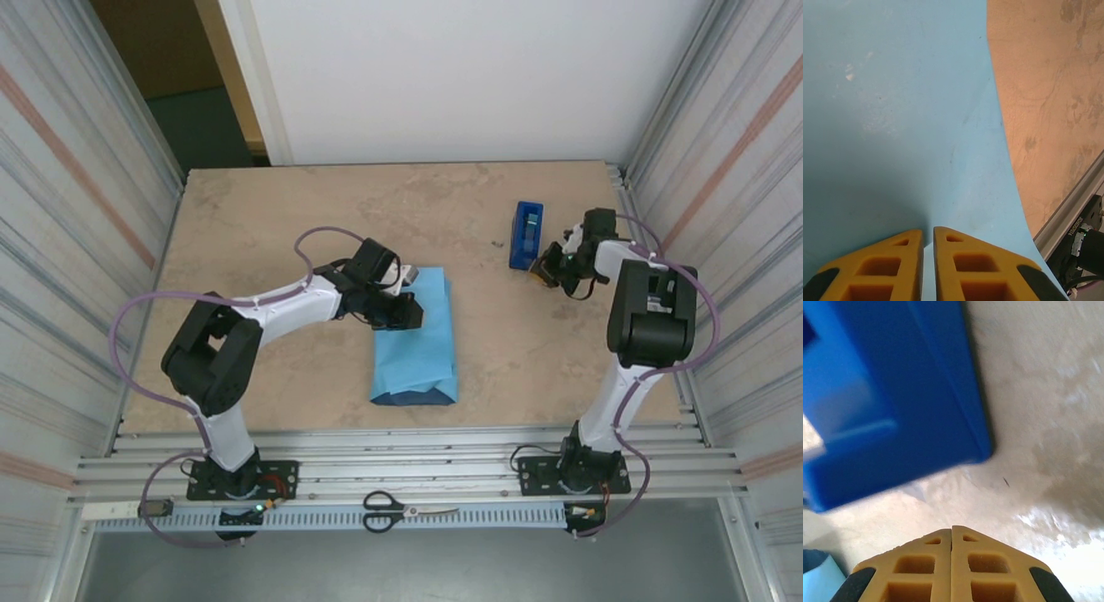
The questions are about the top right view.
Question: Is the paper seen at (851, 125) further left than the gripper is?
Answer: yes

